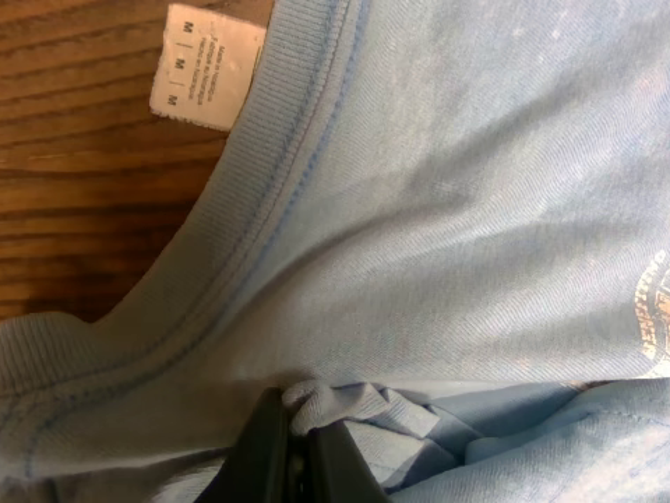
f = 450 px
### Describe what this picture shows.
A dark gripper pinches a light blue shirt with a ribbed neckline and a white tag, lying on a brown wood-grain surface.

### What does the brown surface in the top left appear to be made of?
It appears to be made of wood.

### how far away is the collar at pixel [228, 210] from the camera in this shot
11.5 centimetres.

### Pixel [194, 48] vs pixel [659, 393]: is the first one farther from the camera?
no

### What distance is the white size label at pixel [204, 66] from the camera at?
Roughly 10.9 centimetres.

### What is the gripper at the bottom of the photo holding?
A fold of the fabric

